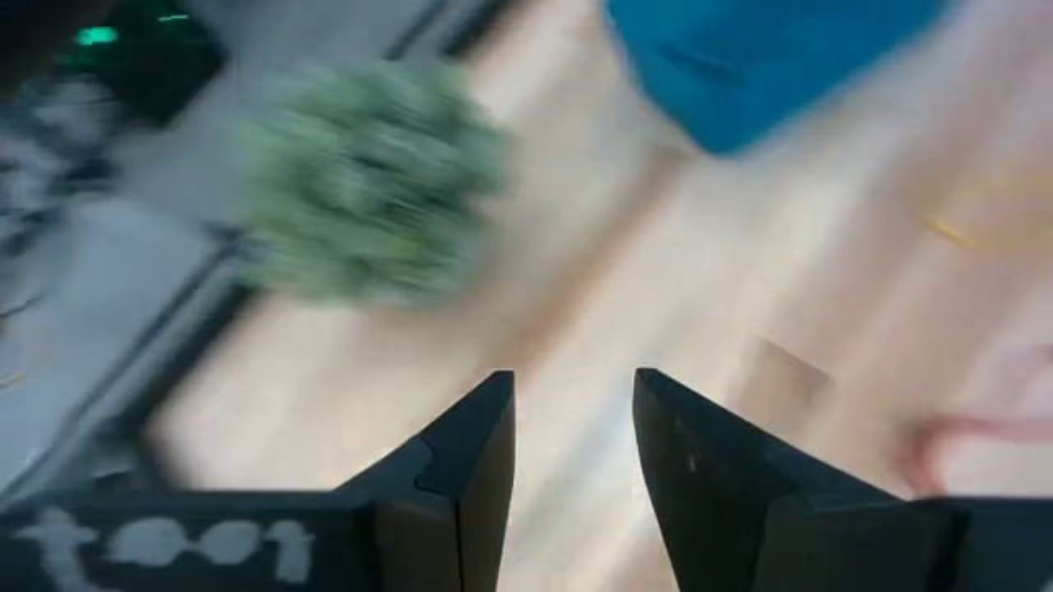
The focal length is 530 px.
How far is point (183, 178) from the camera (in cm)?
213.9
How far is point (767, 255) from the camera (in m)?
0.29
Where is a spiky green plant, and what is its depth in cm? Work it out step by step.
Position in the image: (374, 150)
Edge pixels: (376, 64), (376, 300)
Size in the image = 300 - 64 = 236 px
Actual size: about 11.7 cm
Depth = focal length * actual size / size in the image = 530 * 11.7 / 236 = 26.3 cm
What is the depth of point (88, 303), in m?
2.03
